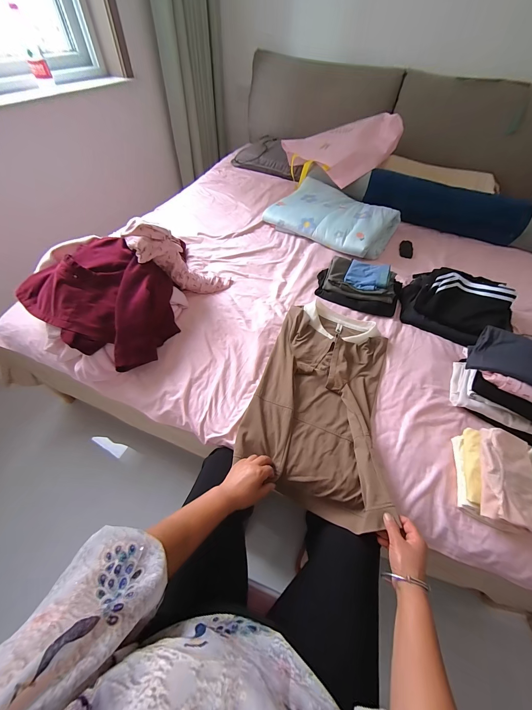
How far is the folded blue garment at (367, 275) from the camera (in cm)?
94.2
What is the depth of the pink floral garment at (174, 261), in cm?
87.3
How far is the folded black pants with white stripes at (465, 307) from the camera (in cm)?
87.9
